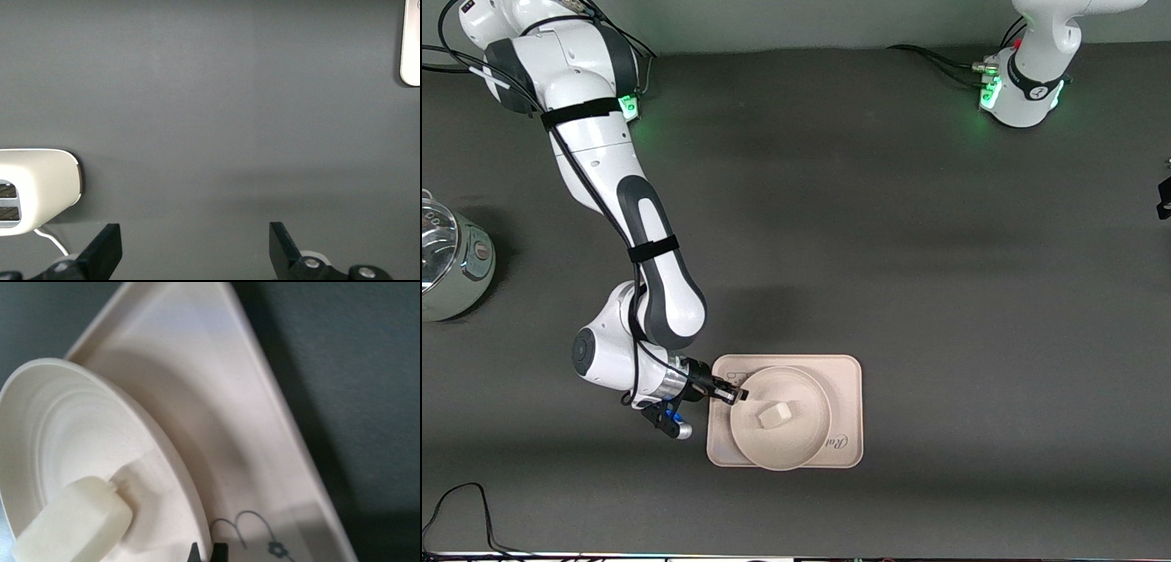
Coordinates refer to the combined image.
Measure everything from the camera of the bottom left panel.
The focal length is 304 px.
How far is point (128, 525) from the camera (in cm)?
19.2
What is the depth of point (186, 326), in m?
0.139
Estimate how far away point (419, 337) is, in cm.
9.6
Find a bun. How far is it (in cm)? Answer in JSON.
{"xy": [73, 532], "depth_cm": 17.7}
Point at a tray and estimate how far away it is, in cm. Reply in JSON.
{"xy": [229, 426], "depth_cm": 14.2}
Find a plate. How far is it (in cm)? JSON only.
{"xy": [58, 419], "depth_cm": 20.0}
